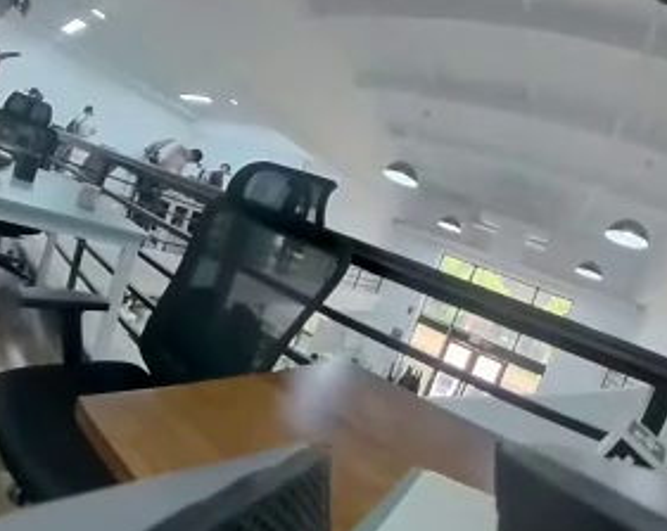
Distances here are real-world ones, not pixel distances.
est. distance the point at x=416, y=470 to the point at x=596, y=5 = 3.6 m.
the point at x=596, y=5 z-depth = 2.1 m.
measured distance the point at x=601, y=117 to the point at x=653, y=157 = 0.9 m.
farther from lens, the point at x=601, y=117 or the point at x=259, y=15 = The point at x=259, y=15.
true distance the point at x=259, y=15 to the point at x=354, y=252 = 4.2 m.
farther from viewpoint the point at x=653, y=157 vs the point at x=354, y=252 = The point at x=653, y=157.
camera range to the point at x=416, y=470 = 0.4 m.
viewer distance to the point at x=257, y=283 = 0.9 m.
